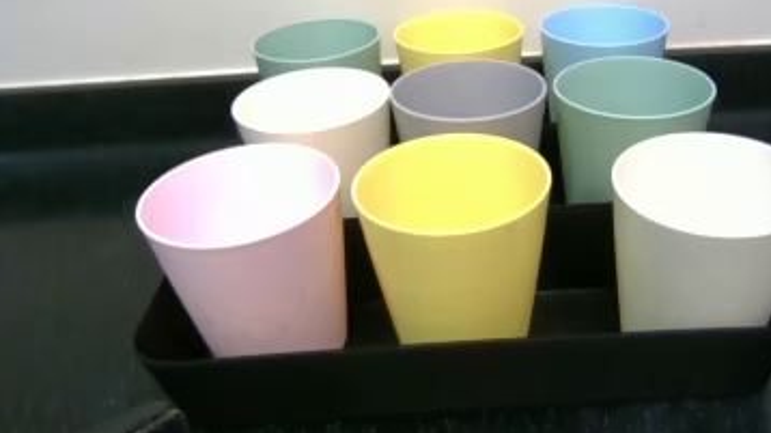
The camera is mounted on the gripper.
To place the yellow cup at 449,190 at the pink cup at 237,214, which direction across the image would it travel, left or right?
Left

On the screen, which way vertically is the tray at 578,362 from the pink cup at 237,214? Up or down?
Down

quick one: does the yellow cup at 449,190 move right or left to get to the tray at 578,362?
Right

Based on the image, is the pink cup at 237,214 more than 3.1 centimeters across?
Yes

